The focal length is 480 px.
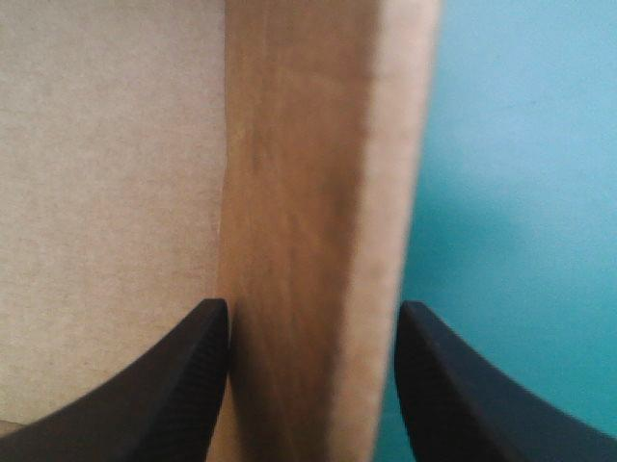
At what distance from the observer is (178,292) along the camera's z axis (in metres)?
0.158

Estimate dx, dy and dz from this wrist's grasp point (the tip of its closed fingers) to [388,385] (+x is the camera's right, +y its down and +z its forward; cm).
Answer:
(2.5, 2.6, 3.5)

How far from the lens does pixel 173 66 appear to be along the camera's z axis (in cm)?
13.9

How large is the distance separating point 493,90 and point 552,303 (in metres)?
0.066

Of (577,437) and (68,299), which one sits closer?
(577,437)

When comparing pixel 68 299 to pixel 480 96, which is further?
pixel 68 299

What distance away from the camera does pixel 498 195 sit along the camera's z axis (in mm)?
138

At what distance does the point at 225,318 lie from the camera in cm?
11.3

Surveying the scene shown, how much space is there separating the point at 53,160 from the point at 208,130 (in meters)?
0.052

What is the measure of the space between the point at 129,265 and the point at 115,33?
0.236 ft

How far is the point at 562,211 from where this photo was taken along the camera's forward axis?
136mm

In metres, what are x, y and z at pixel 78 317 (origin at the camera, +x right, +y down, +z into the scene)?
(-0.079, 0.037, 0.166)

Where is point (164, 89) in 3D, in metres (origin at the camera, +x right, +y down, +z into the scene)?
(-0.042, -0.035, 0.141)

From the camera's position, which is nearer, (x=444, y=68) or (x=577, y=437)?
(x=577, y=437)

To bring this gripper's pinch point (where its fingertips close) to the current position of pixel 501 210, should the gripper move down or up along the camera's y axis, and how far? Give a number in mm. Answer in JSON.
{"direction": "up", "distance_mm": 32}

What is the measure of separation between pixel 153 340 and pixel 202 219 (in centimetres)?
4.8

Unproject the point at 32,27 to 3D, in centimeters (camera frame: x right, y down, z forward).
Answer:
(-8.1, -5.3, 14.1)

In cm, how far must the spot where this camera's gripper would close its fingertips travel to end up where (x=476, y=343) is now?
5.9

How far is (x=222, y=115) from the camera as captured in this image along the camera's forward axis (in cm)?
14.1

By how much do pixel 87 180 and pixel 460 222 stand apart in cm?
11.6

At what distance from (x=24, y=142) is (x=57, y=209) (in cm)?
2.3

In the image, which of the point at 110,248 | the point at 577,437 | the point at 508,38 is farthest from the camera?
the point at 110,248

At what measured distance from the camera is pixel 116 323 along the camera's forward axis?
16.4 cm

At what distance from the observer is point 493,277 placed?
144 millimetres

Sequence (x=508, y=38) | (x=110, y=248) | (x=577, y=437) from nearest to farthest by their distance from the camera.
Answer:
(x=577, y=437) → (x=508, y=38) → (x=110, y=248)

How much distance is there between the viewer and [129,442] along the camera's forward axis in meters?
0.062

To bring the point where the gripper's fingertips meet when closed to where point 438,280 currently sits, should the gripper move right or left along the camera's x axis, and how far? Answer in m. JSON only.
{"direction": "right", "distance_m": 0.039}
